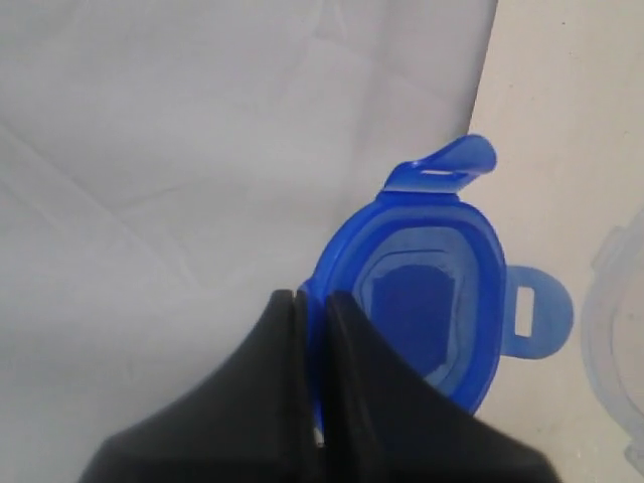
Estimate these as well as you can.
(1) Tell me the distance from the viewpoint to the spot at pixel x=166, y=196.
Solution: Roughly 413 mm from the viewpoint.
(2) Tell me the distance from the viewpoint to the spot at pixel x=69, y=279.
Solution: Roughly 390 mm from the viewpoint.
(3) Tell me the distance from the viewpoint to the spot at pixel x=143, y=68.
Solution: Roughly 407 mm from the viewpoint.
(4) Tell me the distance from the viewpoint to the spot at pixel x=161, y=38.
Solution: Roughly 411 mm from the viewpoint.
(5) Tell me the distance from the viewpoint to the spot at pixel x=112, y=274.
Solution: Roughly 400 mm from the viewpoint.
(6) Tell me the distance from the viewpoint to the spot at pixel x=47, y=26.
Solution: Roughly 386 mm from the viewpoint.
